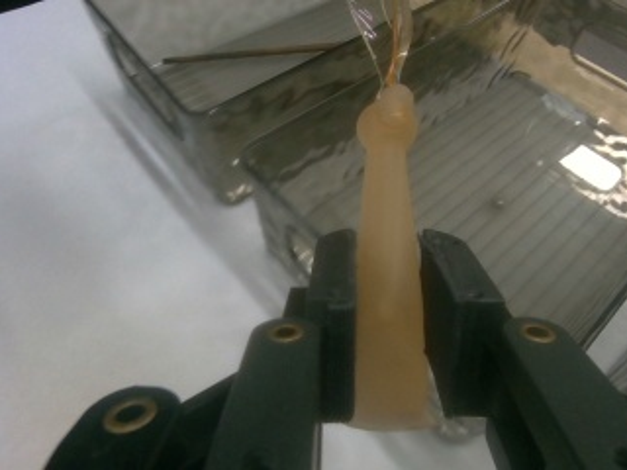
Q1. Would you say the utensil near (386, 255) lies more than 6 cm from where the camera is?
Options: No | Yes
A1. Yes

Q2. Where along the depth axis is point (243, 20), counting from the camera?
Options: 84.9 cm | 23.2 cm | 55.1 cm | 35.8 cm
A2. 35.8 cm

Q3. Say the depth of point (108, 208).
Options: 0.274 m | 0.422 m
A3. 0.274 m

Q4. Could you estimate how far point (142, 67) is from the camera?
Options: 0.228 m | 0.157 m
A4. 0.228 m

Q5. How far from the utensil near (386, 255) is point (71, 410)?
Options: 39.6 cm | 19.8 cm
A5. 19.8 cm

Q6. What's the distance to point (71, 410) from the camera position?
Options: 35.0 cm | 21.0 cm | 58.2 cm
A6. 21.0 cm

